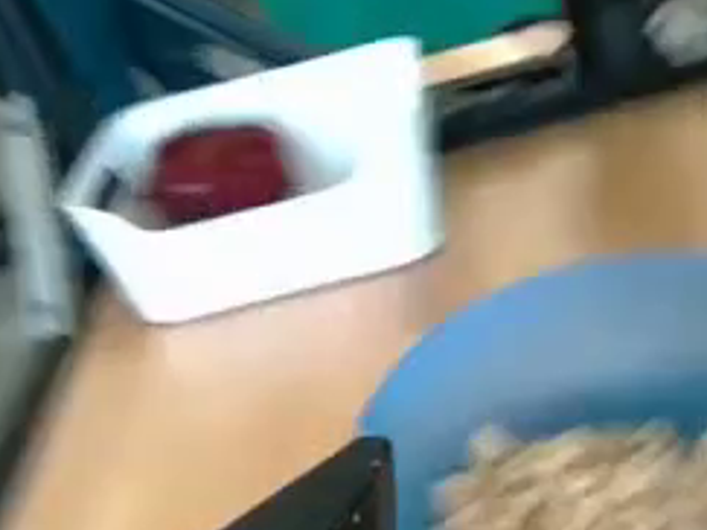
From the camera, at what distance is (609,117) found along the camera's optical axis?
0.61m

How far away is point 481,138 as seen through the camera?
63.0cm

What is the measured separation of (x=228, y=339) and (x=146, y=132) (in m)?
0.16

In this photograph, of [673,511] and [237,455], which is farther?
[237,455]

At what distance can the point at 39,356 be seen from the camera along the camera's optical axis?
570mm

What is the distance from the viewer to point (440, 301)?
49.0 centimetres

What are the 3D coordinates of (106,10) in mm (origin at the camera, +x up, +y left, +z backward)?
(152, 145, -608)

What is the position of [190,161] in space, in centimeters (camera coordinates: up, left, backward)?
(6.0, 9.4, -58.7)

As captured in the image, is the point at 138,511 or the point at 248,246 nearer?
the point at 138,511

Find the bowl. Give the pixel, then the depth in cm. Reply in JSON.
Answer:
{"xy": [638, 511], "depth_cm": 29.1}

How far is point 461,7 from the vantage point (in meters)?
1.81

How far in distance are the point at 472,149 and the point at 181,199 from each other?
19.2 cm

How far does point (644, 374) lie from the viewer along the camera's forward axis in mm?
344

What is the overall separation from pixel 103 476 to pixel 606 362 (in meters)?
0.25

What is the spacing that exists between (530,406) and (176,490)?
17.5 centimetres

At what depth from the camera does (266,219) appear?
1.669 ft

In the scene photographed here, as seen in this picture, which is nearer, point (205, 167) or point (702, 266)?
point (702, 266)

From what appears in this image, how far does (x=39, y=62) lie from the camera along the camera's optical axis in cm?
61.0
